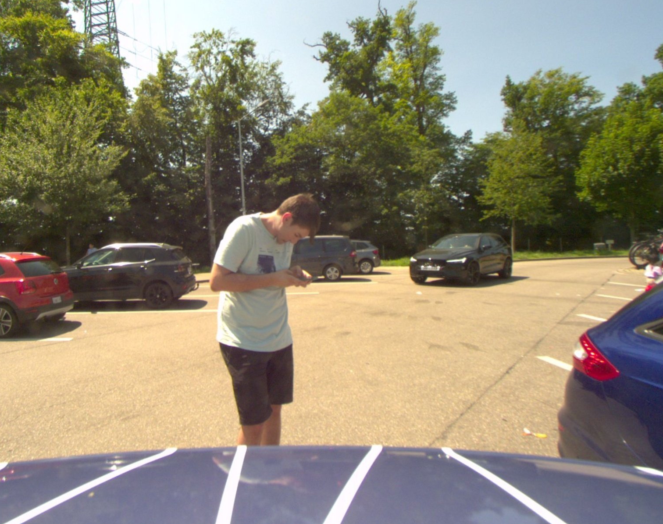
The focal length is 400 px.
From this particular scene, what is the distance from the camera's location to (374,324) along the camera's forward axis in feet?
26.9

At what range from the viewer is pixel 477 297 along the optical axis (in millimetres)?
12053

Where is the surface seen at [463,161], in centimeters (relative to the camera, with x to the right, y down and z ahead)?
(1136, -923, 3968)

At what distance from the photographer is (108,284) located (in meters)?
8.59

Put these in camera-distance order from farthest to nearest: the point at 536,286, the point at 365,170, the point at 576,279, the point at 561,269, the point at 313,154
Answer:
the point at 313,154, the point at 365,170, the point at 561,269, the point at 576,279, the point at 536,286

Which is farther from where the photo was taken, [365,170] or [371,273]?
[365,170]

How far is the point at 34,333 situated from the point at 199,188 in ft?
66.2

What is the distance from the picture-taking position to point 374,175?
2763cm

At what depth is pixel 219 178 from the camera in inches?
1083

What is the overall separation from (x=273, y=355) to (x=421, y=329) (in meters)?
5.97

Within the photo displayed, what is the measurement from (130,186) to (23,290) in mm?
18020

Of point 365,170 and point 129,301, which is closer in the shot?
point 129,301

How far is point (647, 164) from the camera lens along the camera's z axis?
28231 millimetres

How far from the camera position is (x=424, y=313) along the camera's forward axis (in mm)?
9455

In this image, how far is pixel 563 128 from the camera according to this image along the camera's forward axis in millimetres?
44216

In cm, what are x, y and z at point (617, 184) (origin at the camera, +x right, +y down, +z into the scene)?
(1724, -497, 2958)

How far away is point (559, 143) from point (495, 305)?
40.5 meters

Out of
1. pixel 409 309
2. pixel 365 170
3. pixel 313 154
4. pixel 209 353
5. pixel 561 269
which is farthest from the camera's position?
pixel 313 154

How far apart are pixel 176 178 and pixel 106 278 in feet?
53.5

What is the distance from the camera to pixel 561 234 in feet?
137

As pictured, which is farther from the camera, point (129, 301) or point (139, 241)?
point (139, 241)

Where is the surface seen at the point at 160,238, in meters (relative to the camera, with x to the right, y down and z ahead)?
(-9.99, -1.37, 21.59)

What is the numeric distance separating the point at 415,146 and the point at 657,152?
13607mm
